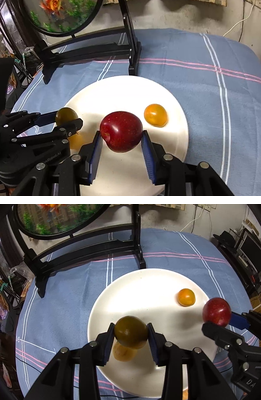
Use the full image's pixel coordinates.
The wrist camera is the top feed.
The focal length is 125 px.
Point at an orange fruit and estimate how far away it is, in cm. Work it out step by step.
Location: (155, 115)
Edge pixels: (147, 106), (165, 125)
Size in pixels = √((165 − 147)² + (125 − 106)²) = 26 px
Actual size ≈ 4.4 cm
Depth = focal length × actual size / size in pixels = 125 × 4.4 / 26 = 21.2 cm
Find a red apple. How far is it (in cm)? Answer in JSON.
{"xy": [121, 132], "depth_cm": 9.9}
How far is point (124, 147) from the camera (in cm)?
9.9
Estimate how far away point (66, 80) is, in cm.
36.2
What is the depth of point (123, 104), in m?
0.255
